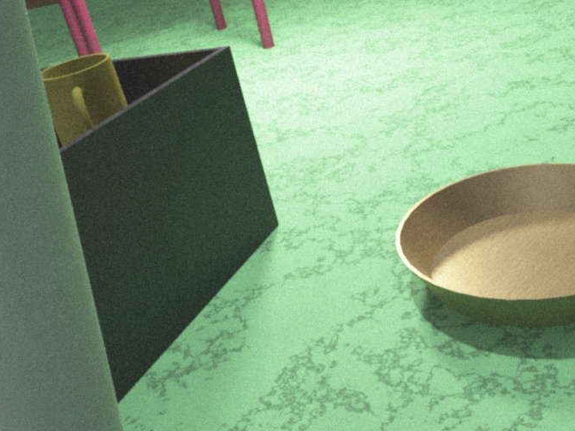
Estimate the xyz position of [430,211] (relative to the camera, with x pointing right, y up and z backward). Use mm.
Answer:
(145, 4, -734)

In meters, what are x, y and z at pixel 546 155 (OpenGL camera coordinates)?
(0.308, 0.072, -0.860)

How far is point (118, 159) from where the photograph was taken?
62.7 cm

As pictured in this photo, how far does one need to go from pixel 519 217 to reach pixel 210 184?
0.319 m

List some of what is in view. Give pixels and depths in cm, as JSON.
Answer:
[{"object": "pan", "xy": [543, 235], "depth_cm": 70.0}]

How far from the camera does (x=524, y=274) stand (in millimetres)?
652

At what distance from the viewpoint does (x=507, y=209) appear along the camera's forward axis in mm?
751

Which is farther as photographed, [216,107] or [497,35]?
[497,35]

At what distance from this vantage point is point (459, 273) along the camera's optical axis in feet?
2.223

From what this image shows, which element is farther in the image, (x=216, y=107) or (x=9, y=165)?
(x=216, y=107)

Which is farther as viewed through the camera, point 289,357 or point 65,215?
point 289,357

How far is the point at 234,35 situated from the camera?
1.895m

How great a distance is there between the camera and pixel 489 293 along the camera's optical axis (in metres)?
0.639

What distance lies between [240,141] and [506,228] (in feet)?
0.964

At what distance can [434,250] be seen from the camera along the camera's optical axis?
717 mm

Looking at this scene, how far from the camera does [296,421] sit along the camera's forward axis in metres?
0.560

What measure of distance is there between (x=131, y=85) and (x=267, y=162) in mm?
265
